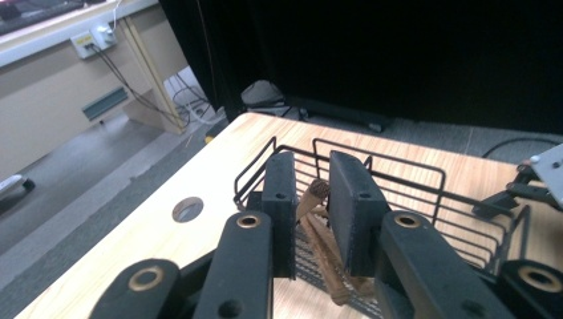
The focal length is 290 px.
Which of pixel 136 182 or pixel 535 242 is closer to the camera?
pixel 535 242

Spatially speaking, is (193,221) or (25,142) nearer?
(193,221)

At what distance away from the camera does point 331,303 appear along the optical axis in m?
0.30

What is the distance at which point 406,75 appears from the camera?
1.19 metres

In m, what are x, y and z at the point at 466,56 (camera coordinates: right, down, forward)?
(0.664, -0.372, 1.030)

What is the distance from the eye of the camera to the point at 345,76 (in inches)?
52.72

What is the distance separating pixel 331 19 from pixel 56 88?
1.16 metres

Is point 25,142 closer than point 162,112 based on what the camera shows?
Yes

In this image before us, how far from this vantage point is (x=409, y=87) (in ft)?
3.99

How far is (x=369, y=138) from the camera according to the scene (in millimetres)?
477

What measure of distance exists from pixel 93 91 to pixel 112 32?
0.27 meters

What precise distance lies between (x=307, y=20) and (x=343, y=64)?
247 millimetres

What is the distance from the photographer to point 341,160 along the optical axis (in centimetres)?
9.8

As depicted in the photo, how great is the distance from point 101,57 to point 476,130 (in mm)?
1721

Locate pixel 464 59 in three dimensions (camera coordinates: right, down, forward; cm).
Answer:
(66.2, -36.6, 104.1)

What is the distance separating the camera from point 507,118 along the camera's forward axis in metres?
1.11

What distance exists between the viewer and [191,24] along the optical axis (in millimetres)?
1274

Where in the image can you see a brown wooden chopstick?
(319, 194)
